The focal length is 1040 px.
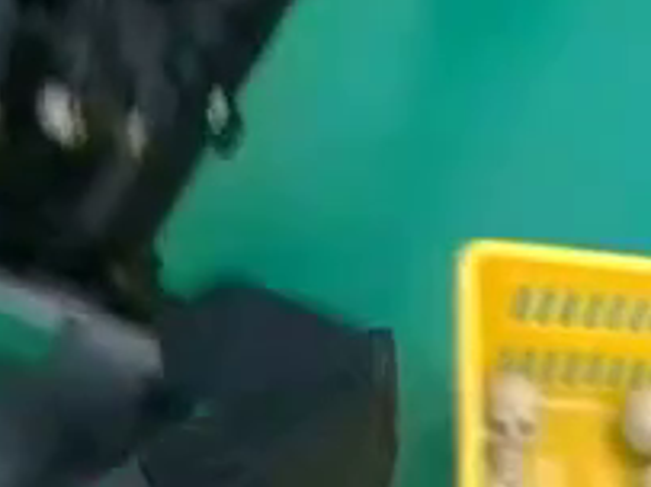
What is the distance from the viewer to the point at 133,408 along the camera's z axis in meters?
0.264

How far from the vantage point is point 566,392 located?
0.321 m

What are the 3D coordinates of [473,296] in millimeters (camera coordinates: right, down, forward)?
(40, 14, 282)

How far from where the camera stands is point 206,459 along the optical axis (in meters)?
0.081

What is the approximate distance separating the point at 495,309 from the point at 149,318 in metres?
0.095

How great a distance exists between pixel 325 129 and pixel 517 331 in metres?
0.127

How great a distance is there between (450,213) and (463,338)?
0.108m

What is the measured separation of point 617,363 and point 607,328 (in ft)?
0.050

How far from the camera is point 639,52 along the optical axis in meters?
0.446

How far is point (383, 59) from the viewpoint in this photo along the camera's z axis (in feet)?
1.398

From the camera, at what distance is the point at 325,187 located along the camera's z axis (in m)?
0.378

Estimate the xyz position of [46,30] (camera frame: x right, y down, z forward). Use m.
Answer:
(-0.055, -0.044, 0.231)

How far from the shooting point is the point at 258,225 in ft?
1.197

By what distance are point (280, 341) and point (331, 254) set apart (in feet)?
0.331

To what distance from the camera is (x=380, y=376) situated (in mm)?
99

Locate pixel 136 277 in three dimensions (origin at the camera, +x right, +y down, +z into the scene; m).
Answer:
(-0.044, 0.008, 0.272)

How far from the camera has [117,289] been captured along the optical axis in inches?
10.72

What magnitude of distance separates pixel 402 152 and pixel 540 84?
0.247 feet
